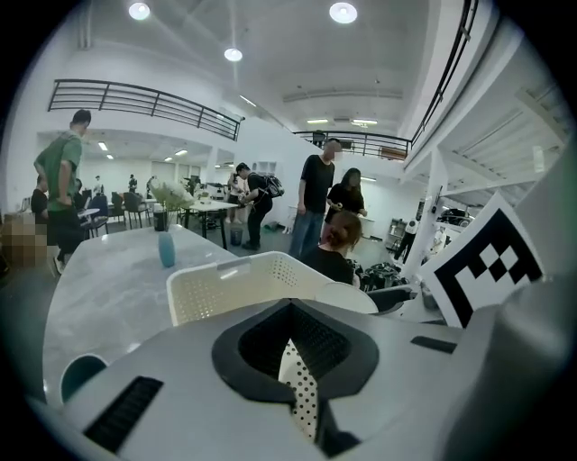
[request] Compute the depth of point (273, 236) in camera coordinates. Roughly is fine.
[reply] It's roughly 3.21m from the lens.
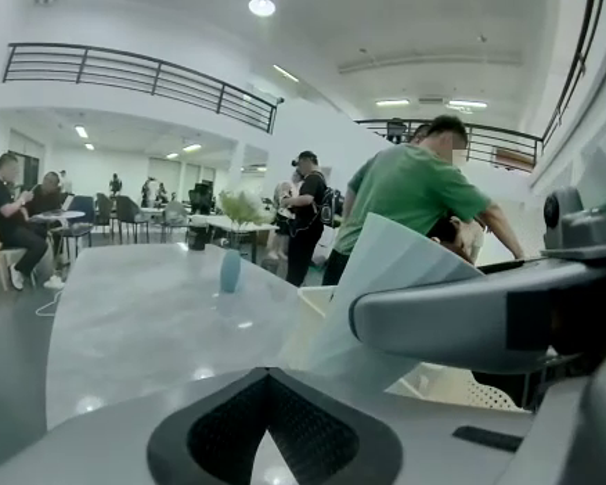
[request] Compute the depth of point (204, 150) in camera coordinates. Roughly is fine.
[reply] It's roughly 4.61m from the lens.
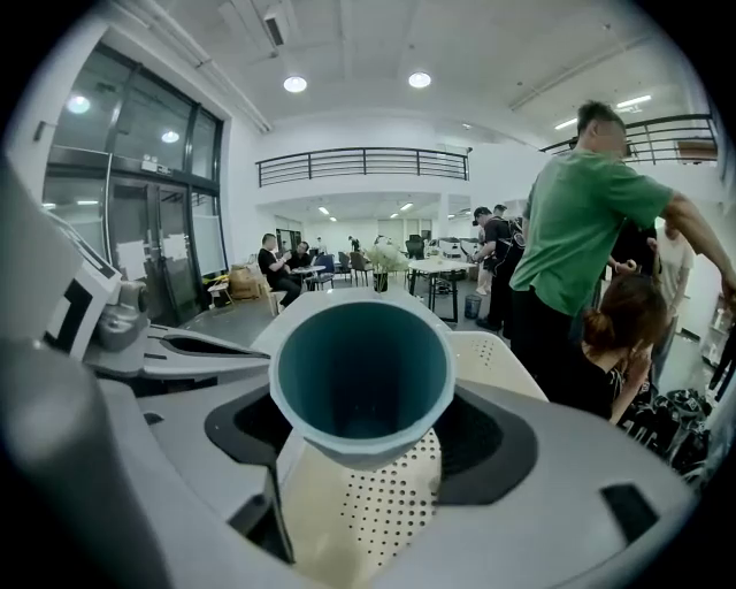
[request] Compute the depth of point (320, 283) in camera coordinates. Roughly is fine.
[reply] It's roughly 3.02m from the lens.
